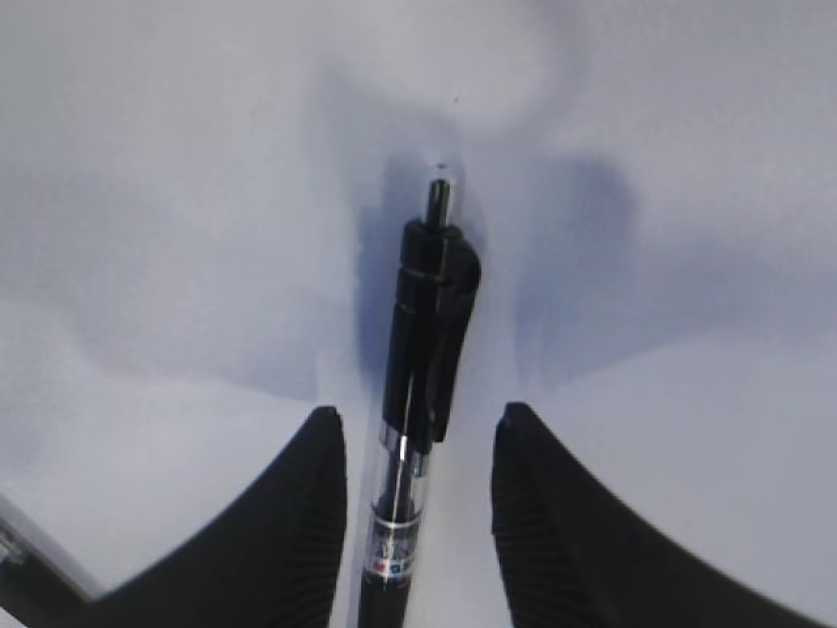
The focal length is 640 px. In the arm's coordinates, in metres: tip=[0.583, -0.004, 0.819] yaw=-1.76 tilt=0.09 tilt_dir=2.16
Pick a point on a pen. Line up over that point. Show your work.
Pen: pixel (416, 433)
Where the gripper would land: (416, 391)
Offset right in the image ≈ 0.000 m
Offset up in the image ≈ -0.010 m
Image right, in the arm's axes = (cos(yaw), sin(yaw)) = (cos(-1.76), sin(-1.76)) = (-0.188, -0.982)
Image up, in the arm's axes = (-sin(yaw), cos(yaw)) = (0.982, -0.188)
Move = offset right * image right + offset up * image up = 0.000 * (-0.188, -0.982) + (-0.010) * (0.982, -0.188) = (-0.010, 0.002) m
Goal = tip + move = (0.583, -0.004) + (-0.010, 0.002) = (0.573, -0.002) m
Distance to move = sqrt((-0.010)^2 + 0.002^2) = 0.010 m
Lined up before the move (within 0.02 m)? 0.010 < 0.02, so yes
